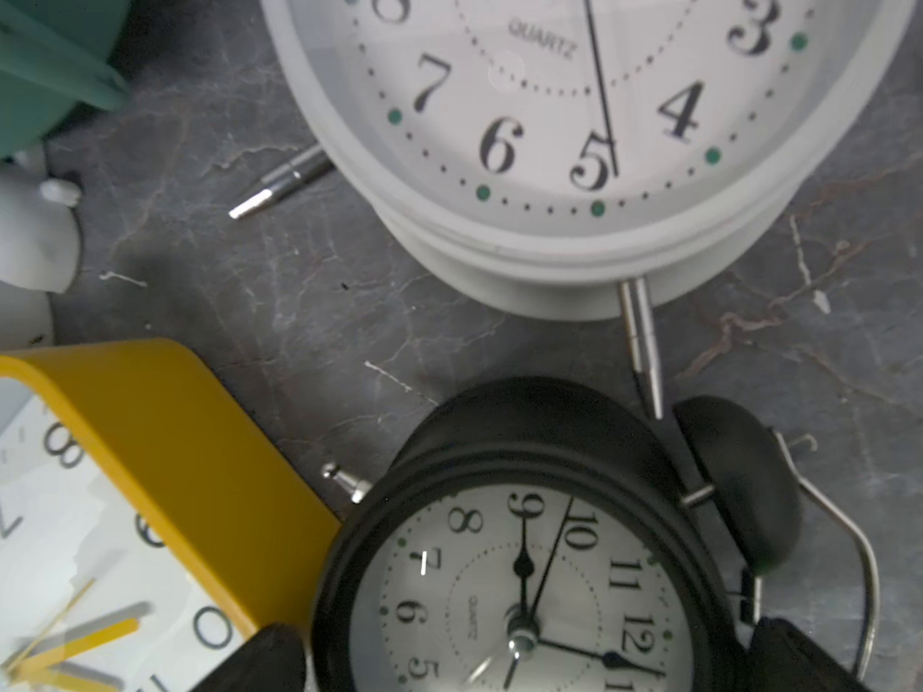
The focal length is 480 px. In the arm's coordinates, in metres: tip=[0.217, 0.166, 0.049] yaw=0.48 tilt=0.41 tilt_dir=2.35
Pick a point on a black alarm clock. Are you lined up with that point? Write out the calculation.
Black alarm clock: pixel (522, 612)
Spot straight below the gripper: (529, 645)
Gap right in the image ≈ -0.001 m
Gap up in the image ≈ 0.007 m
Image right, in the arm's axes = (cos(yaw), sin(yaw)) = (cos(0.48), sin(0.48)) = (0.887, 0.462)
Image up, in the arm's axes = (-sin(yaw), cos(yaw)) = (-0.462, 0.887)
Move = gap right × image right + gap up × image up = -0.001 × (0.887, 0.462) + 0.007 × (-0.462, 0.887) = (-0.004, 0.006) m
New position = tip + move = (0.217, 0.166) + (-0.004, 0.006) = (0.213, 0.172) m
Distance to move = √((-0.004)² + 0.006²) = 0.007 m
Lined up (within 0.02 m)? 0.007 < 0.02, so yes
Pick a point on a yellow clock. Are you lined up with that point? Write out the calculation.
Yellow clock: pixel (38, 577)
Spot straight below the gripper: (529, 645)
Gap right in the image ≈ -0.127 m
Gap up in the image ≈ -0.001 m
Image right, in the arm's axes = (cos(yaw), sin(yaw)) = (cos(0.48), sin(0.48)) = (0.887, 0.462)
Image up, in the arm's axes = (-sin(yaw), cos(yaw)) = (-0.462, 0.887)
Move = gap right × image right + gap up × image up = -0.127 × (0.887, 0.462) + (-0.001) × (-0.462, 0.887) = (-0.112, -0.060) m
New position = tip + move = (0.217, 0.166) + (-0.112, -0.060) = (0.105, 0.106) m
Distance to move = √((-0.112)² + (-0.060)²) = 0.127 m
Lined up (within 0.02 m)? 0.127 ≥ 0.02, so no
